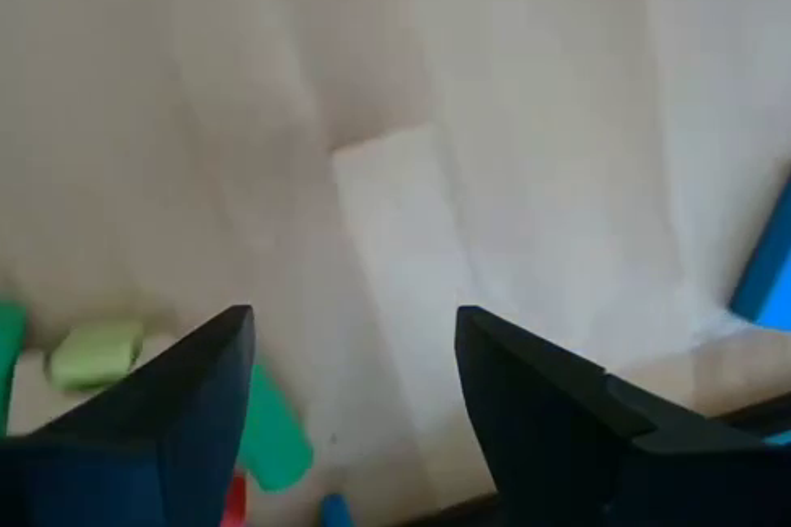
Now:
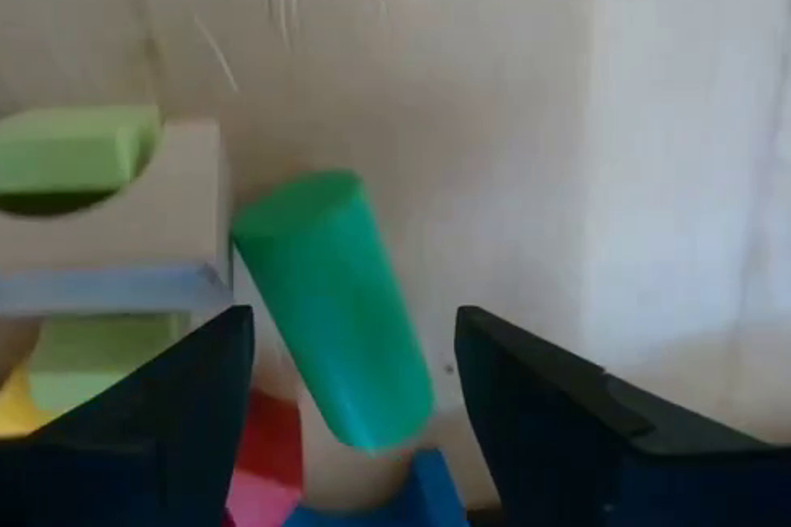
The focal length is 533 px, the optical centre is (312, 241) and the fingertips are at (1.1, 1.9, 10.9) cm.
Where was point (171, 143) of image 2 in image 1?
[150, 348]
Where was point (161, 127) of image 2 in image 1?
[144, 337]
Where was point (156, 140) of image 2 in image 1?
[142, 344]
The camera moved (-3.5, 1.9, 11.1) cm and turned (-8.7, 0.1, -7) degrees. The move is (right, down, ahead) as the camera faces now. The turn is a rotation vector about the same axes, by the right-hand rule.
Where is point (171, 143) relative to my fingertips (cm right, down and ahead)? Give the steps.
In image 1: (150, 348)
Lens distortion: small
With the camera's turn undone = (150, 348) rotated by (8.7, -0.1, 7) degrees = (145, 246)
Shift in y = 246 - 143 = 103 px
Pixels from centre = 246 - 241 = 5 px
Depth = (focal length * move down - pixels from centre * move ahead) / shift = (533 * 1.9 - 5 * 11.1) / 103 = (1012.7 - 55.5) / 103 = 957.2 / 103 = 9.3 cm
Right of the camera = (x - centre x) * depth / focal length = (171 - 312) * 9.3 / 533 = -2.5 cm
Down from the camera = (y - centre y) * depth / focal length = (143 - 241) * 9.3 / 533 = -1.7 cm
From the fingertips = (right, down, depth) - fingertips = (-2.5, -1.7, 9.3) - (1.1, 1.9, 10.9) = (-3.6, -3.6, -1.6) cm
If I closed now, would that point be between the fingertips? no
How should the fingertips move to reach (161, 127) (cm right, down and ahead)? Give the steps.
In image 1: (144, 337)
Lens distortion: small
With the camera's turn undone = (144, 337) rotated by (8.7, -0.1, 7) degrees = (140, 234)
Shift in y = 234 - 127 = 107 px
Pixels from centre = 234 - 241 = -7 px
Depth = (focal length * move down - pixels from centre * move ahead) / shift = (533 * 1.9 - (-7) * 11.1) / 107 = (1012.7 - (-77.7)) / 107 = 1090.4 / 107 = 10.2 cm
Right of the camera = (x - centre x) * depth / focal length = (161 - 312) * 10.2 / 533 = -2.9 cm
Down from the camera = (y - centre y) * depth / focal length = (127 - 241) * 10.2 / 533 = -2.2 cm
From the fingertips = (right, down, depth) - fingertips = (-2.9, -2.2, 10.2) - (1.1, 1.9, 10.9) = (-4.0, -4.1, -0.7) cm
If I closed now, would that point be between the fingertips? no
